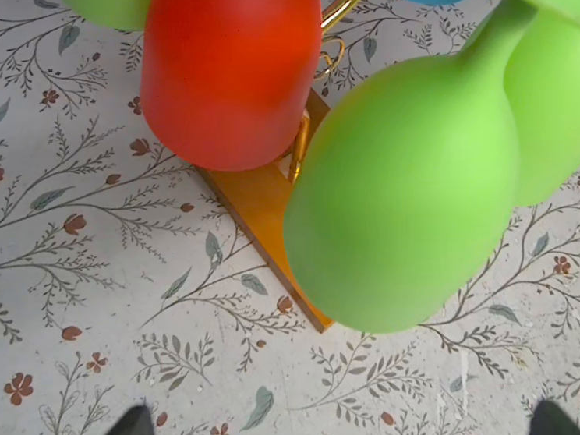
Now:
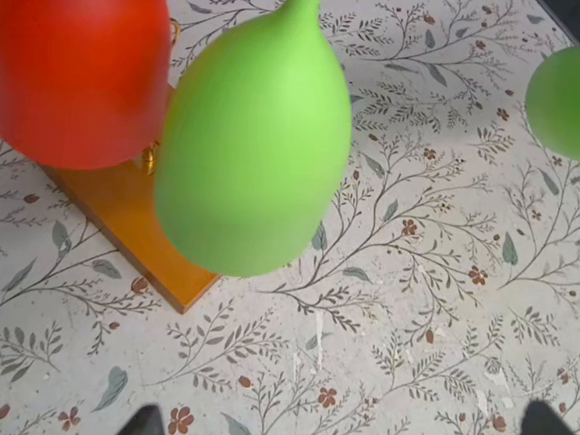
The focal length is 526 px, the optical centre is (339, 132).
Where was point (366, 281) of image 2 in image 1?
[514, 321]
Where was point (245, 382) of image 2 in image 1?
[387, 419]
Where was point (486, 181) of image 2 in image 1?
out of view
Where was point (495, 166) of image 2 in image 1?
out of view
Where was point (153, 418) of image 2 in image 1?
on the gripper
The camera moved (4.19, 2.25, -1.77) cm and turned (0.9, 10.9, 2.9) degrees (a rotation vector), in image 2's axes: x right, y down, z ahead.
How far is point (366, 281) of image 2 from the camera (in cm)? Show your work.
Same point in image 1: (514, 321)
Lens distortion: small, but non-square pixels can throw off triangulation
Estimated depth ≈ 44.7 cm
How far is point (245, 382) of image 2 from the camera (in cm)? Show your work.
Same point in image 1: (387, 419)
Lens distortion: small, but non-square pixels can throw off triangulation
Estimated depth ≈ 37.5 cm
